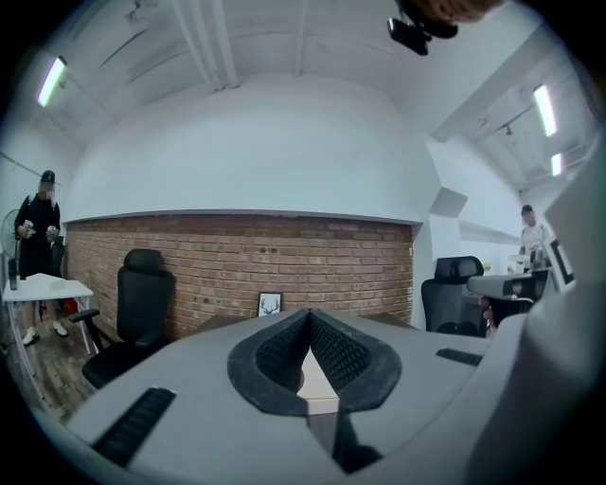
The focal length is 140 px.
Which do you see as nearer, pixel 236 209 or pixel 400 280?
pixel 236 209

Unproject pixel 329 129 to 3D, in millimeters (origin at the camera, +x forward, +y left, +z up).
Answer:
(904, -179, 842)

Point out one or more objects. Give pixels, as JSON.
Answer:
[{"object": "folder", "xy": [316, 383]}]

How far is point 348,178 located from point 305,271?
0.656 m

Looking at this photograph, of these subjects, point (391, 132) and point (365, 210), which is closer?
point (365, 210)

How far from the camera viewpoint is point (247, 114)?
0.879 m

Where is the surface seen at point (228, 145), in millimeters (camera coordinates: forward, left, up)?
(823, 545, 676)

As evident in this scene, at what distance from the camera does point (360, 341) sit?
60mm

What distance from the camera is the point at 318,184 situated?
0.826m

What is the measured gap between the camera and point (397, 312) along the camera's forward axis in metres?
0.902

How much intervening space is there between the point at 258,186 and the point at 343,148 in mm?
643

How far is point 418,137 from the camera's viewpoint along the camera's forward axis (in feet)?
2.639

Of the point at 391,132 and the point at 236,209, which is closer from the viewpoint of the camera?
the point at 236,209

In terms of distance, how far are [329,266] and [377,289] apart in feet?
1.285

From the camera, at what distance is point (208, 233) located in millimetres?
864

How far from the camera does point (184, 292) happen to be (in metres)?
0.786

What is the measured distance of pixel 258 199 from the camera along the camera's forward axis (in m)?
0.783

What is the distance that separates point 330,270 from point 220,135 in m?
1.270
